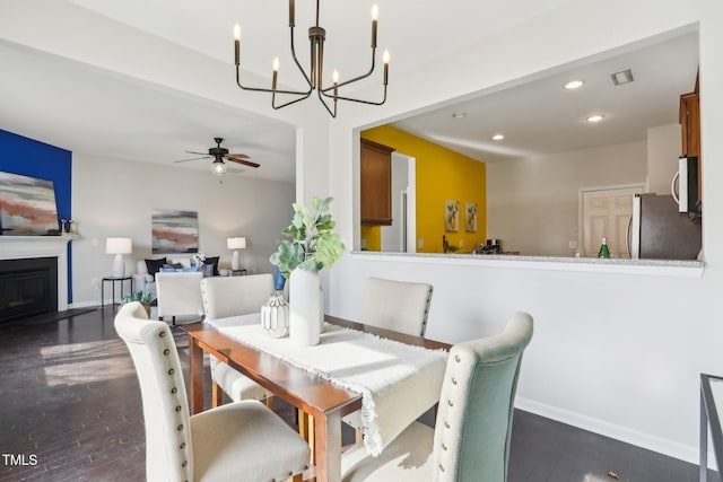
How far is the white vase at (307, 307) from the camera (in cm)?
153.1
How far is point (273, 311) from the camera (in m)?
1.646
